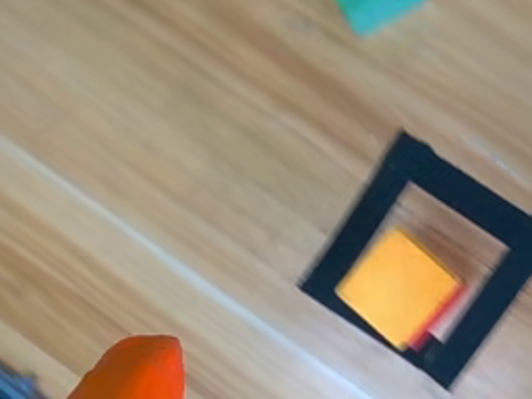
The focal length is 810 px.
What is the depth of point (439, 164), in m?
0.43
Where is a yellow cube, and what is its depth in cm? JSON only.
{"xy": [400, 290], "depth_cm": 36.2}
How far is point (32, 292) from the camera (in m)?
0.47
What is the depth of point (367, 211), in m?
0.44
